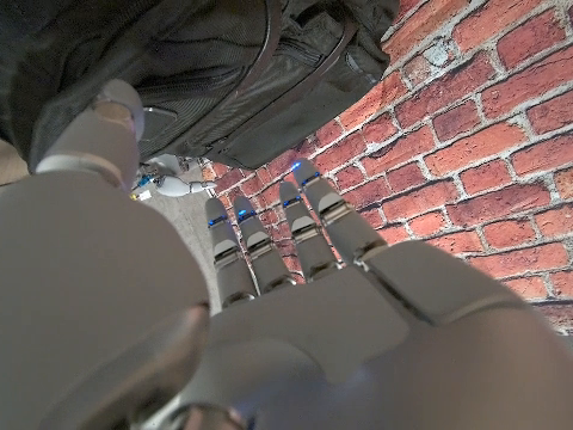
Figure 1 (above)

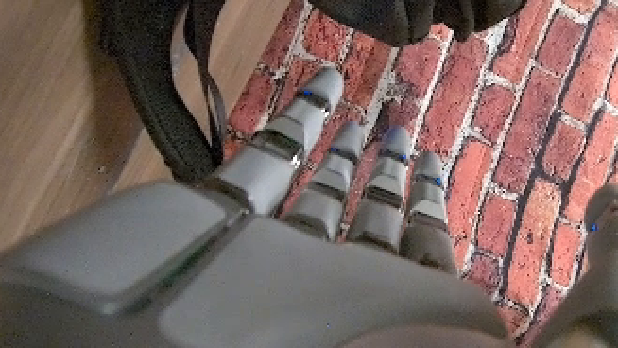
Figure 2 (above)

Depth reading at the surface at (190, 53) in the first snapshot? Approximately 192 mm.
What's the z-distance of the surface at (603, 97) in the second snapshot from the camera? Maybe 581 mm.
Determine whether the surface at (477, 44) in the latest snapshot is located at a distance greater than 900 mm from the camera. No
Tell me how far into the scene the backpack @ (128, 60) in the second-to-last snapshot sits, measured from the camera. It's 168 mm away.
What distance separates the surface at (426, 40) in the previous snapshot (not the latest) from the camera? The camera is 611 mm from the surface at (426, 40) in the previous snapshot (not the latest).
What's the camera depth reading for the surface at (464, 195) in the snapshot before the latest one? About 681 mm.
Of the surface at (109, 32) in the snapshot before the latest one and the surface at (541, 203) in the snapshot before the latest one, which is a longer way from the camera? The surface at (541, 203) in the snapshot before the latest one, I'd say.
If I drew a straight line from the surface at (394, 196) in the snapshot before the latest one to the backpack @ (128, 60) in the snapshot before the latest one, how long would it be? Somewhere around 728 mm.
